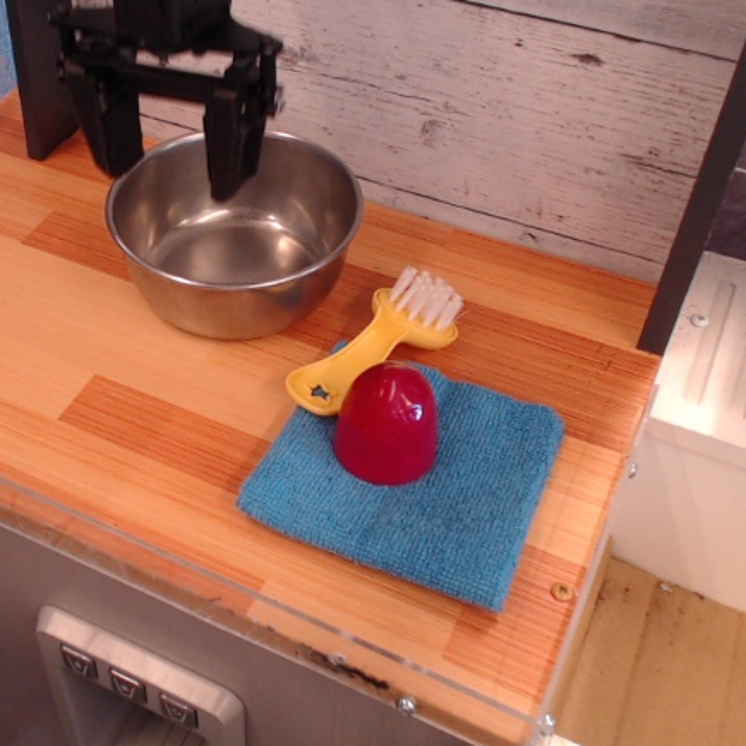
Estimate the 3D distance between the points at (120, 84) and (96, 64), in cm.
1.3
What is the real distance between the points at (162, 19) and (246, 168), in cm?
7.6
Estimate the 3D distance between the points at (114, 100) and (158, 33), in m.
0.048
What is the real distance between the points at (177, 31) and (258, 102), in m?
0.040
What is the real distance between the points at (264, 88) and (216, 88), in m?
0.019
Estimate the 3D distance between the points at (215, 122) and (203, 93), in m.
0.015
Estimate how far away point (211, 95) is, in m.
0.404
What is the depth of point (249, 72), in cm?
40.1
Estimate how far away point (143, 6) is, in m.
0.394
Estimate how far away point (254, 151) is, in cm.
43.9
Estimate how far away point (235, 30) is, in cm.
40.6
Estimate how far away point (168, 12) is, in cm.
39.0
